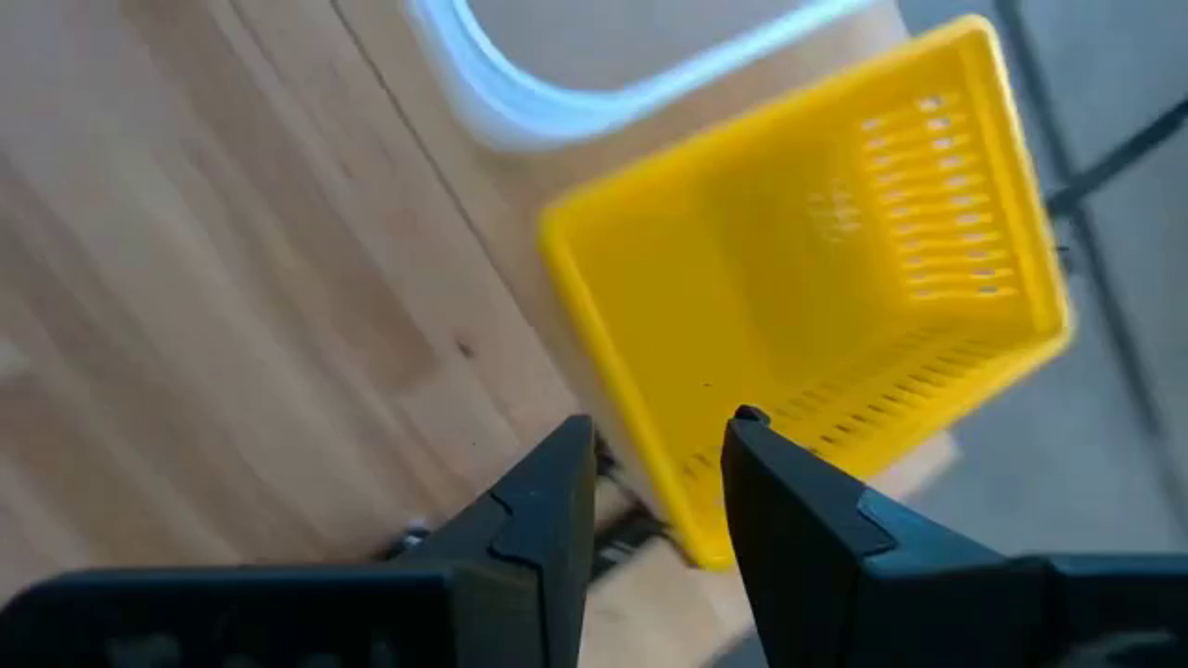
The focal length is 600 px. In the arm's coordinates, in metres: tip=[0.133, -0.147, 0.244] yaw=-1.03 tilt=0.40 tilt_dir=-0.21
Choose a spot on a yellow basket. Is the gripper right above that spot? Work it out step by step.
Yellow basket: at (806, 271)
Going straight down, the gripper lands at: (497, 338)
Gap right in the image ≈ 0.206 m
Gap up in the image ≈ 0.042 m
Image right, in the arm's axes = (cos(yaw), sin(yaw)) = (cos(-1.03), sin(-1.03)) = (0.515, -0.857)
Image up, in the arm's axes = (-sin(yaw), cos(yaw)) = (0.857, 0.515)
Move = gap right · image right + gap up · image up = 0.206 · (0.515, -0.857) + 0.042 · (0.857, 0.515) = (0.142, -0.155) m
Goal = tip + move = (0.133, -0.147) + (0.142, -0.155) = (0.275, -0.302) m
Length of the move = √(0.142² + (-0.155)²) = 0.210 m
Lined up (within 0.02 m)? 0.210 ≥ 0.02, so no
